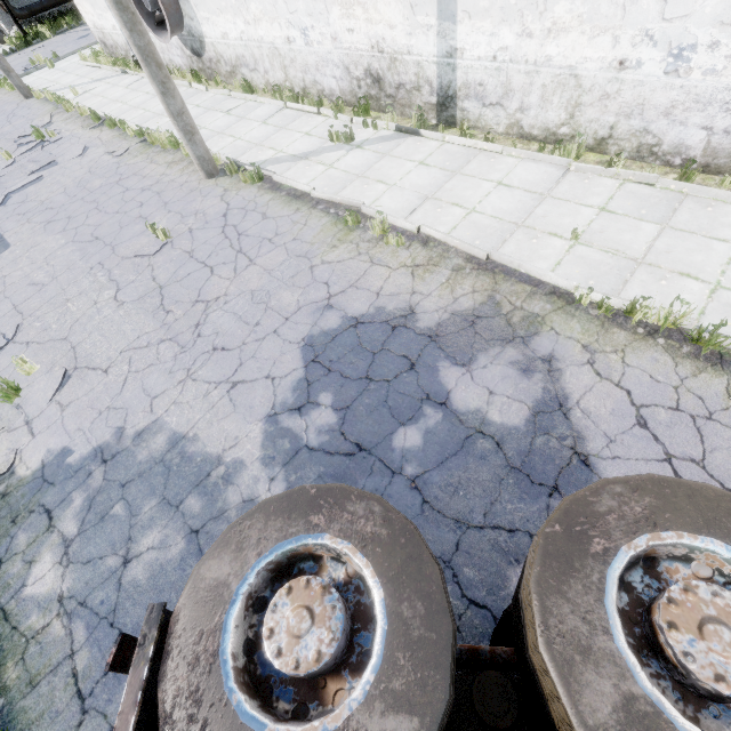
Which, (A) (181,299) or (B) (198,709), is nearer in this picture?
(B) (198,709)

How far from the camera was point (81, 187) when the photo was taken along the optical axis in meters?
11.0

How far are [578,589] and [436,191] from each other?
7780mm

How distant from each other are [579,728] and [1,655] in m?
6.10

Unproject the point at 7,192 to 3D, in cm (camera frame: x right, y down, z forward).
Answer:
(-1143, -552, 1166)

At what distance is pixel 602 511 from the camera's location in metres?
1.67

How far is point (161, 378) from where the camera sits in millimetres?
6133

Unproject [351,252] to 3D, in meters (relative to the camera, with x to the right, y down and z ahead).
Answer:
(-0.28, -2.18, 7.09)

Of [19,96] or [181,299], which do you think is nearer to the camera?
[181,299]

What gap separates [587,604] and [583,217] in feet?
22.6

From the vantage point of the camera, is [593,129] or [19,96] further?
[19,96]

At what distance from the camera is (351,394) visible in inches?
209

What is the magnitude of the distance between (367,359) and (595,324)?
3331mm

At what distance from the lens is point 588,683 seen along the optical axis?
4.23ft

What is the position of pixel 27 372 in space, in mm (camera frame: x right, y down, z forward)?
(-6183, 136, 6695)

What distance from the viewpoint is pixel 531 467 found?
14.2 ft

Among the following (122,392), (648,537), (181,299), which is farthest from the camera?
(181,299)

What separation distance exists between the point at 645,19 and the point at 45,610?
11858 millimetres

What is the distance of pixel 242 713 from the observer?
4.56 ft

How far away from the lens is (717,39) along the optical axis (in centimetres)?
543

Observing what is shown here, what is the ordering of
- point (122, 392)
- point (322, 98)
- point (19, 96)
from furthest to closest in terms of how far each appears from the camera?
point (19, 96) > point (322, 98) > point (122, 392)

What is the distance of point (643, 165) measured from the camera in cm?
702

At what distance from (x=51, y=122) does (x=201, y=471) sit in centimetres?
1868
